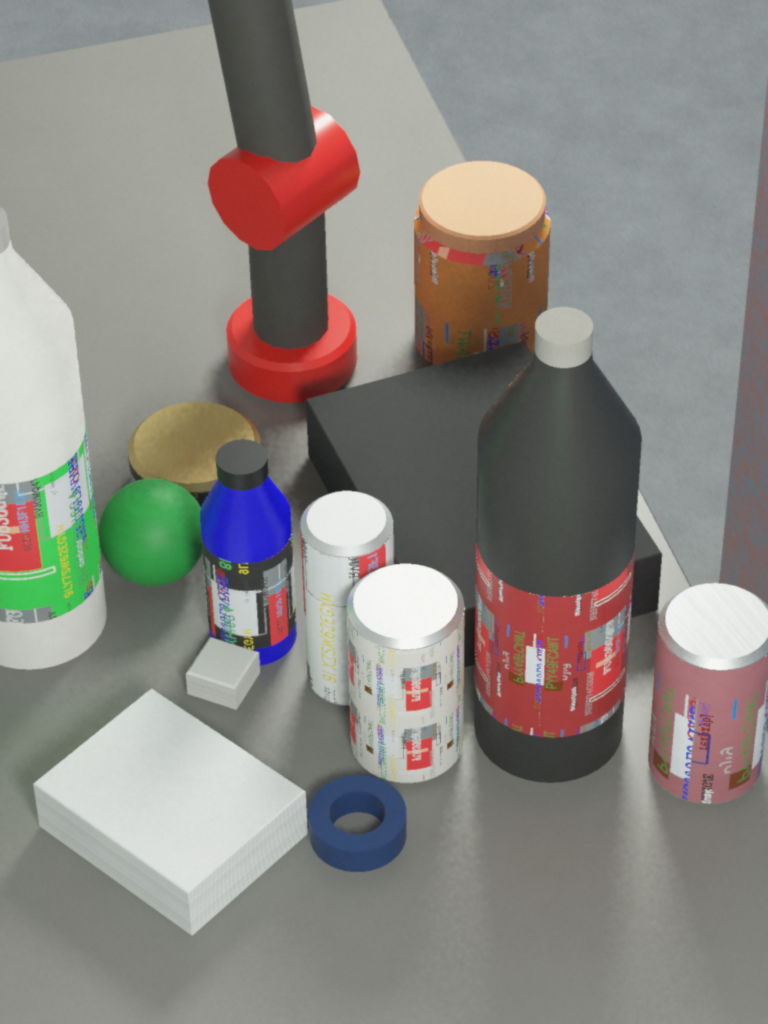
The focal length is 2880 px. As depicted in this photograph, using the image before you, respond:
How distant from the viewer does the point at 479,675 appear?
1654 mm

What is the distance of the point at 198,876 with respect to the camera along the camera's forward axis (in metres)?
1.578

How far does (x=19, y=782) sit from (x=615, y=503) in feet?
1.317

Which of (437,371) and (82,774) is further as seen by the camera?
(437,371)

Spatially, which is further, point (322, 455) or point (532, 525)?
point (322, 455)

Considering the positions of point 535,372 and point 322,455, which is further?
point 322,455

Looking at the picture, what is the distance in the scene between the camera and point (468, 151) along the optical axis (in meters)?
3.552

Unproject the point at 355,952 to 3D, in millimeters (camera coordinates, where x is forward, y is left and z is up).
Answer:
(1588, 16, -243)

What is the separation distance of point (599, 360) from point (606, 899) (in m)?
1.705

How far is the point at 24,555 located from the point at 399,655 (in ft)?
0.785

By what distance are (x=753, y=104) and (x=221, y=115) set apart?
5.232 ft

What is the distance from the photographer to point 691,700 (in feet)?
5.246

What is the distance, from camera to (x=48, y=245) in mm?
2038

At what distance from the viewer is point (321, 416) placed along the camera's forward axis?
1.829m

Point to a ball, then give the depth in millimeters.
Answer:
(151, 532), 1747 millimeters

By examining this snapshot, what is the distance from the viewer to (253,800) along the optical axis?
1.617 meters

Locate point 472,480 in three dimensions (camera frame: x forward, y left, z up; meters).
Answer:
(1.785, -0.055, 0.020)

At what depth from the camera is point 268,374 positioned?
1895 mm

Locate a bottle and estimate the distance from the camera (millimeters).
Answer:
[248,555], 1677 millimeters
